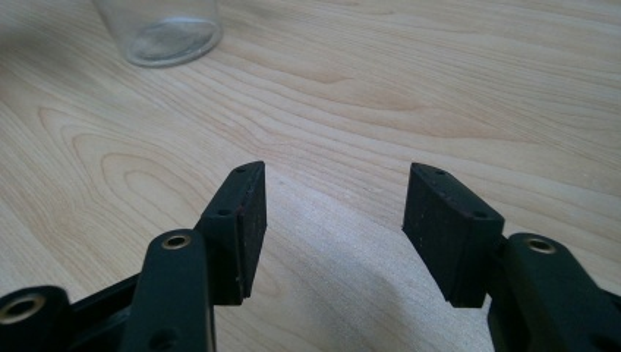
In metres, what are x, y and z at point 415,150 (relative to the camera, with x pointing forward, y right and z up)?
(0.162, 0.053, 0.013)

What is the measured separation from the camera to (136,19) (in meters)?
0.195

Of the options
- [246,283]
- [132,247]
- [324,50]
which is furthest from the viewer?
[324,50]

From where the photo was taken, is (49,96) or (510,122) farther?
(49,96)

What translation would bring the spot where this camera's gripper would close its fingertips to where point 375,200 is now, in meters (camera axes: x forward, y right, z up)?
(0.032, 0.021, -0.004)

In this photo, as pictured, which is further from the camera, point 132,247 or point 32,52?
point 32,52

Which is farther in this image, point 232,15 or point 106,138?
point 232,15

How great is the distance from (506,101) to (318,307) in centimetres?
15.5

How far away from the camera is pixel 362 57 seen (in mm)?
216

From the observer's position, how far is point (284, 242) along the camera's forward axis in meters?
0.134

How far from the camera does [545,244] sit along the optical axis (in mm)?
67

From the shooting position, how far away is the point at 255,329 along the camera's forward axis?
4.45 inches

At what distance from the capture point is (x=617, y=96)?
0.584 feet

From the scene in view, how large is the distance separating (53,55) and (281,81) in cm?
18.7

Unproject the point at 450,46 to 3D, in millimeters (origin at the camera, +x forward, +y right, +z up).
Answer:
(219, 97, 90)

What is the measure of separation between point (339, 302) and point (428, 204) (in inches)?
2.09

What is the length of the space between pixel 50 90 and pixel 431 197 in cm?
25.3

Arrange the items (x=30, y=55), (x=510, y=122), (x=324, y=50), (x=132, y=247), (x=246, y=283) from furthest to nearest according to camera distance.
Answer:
1. (x=30, y=55)
2. (x=324, y=50)
3. (x=510, y=122)
4. (x=132, y=247)
5. (x=246, y=283)

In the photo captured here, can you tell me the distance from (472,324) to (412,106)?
0.384ft

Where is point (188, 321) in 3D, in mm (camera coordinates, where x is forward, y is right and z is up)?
(48, -19, -22)

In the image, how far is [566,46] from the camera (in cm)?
21.2

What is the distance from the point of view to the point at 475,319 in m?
0.111

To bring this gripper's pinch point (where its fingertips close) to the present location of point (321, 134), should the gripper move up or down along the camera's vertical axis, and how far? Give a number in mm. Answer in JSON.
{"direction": "up", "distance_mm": 29}

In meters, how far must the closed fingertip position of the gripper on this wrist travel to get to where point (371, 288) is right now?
0.039

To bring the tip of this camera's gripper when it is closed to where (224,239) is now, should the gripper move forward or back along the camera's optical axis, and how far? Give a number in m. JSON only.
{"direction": "back", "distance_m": 0.042}

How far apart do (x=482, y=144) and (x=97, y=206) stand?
192mm

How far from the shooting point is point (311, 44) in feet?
0.755
